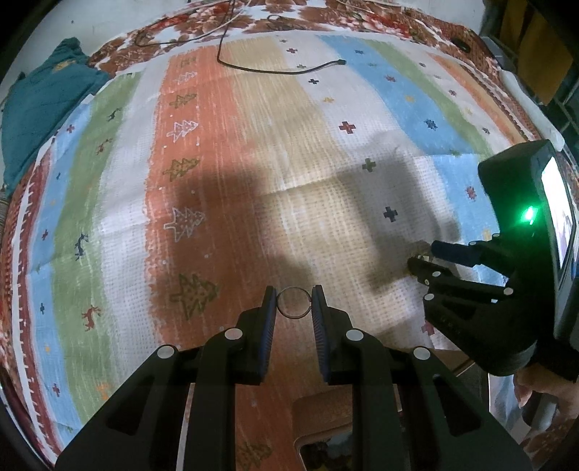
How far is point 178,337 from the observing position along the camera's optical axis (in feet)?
0.492

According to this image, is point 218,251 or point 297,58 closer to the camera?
point 218,251

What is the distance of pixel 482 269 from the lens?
182 mm

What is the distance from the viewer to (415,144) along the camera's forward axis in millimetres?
230

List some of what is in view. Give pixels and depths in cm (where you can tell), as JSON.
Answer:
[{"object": "wooden box", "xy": [325, 409], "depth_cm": 13.3}, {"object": "black cable", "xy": [280, 72]}, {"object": "teal cloth", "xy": [39, 105]}, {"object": "striped cloth", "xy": [224, 188], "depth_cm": 20.0}, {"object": "thin metal ring", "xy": [290, 314]}]

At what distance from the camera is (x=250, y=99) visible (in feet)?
0.801

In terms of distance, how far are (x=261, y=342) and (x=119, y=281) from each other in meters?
0.177

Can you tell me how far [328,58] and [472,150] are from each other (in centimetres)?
28.5

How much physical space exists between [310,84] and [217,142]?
0.162 meters

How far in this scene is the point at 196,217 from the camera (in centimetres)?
18.9

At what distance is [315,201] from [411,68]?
421mm

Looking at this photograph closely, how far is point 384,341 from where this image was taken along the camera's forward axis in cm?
16.2

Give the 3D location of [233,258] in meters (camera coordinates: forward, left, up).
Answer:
(0.179, 0.050, -0.016)

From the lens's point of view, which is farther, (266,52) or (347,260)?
(266,52)

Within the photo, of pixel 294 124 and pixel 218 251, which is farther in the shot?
pixel 294 124

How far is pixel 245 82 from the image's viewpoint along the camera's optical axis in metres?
0.257

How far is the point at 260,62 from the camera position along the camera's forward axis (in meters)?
0.278

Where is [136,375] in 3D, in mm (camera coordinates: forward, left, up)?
(48, 50, -44)
